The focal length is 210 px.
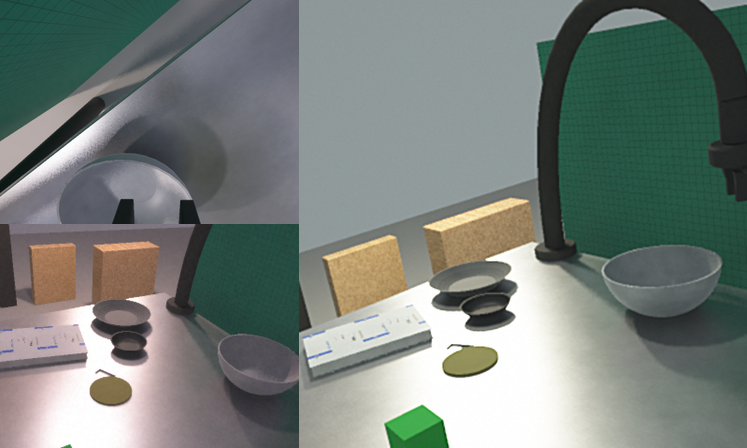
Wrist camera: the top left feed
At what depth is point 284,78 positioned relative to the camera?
0.272 meters

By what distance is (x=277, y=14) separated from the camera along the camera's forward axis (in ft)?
0.816

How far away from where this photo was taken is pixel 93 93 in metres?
1.250

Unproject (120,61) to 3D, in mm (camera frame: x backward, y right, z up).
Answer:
(-1177, -154, 275)

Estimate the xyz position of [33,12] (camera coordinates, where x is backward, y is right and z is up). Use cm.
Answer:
(-17.6, -9.2, 7.9)

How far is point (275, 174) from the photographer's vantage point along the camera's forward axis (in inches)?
12.69

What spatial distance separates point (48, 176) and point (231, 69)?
0.324 m

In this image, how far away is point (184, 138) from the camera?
31.2 centimetres

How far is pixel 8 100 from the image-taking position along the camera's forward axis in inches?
14.36

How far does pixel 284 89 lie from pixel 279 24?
8.3cm

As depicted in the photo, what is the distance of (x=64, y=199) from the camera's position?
0.288 meters

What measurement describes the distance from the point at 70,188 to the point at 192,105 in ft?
0.658

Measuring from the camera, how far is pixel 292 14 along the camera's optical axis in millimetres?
247

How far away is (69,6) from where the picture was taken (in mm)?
215

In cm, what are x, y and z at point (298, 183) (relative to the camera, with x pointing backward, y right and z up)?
(-32.5, 23.7, -11.3)
